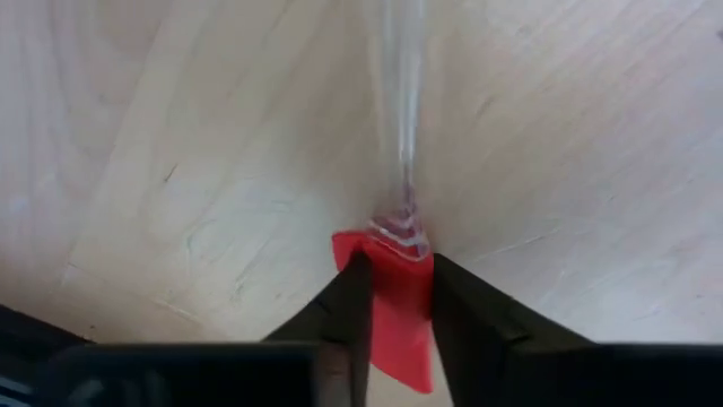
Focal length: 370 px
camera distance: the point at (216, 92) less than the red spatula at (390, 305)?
Yes

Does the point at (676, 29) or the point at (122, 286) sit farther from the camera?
The point at (122, 286)

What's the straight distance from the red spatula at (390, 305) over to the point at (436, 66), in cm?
~6.1 centimetres

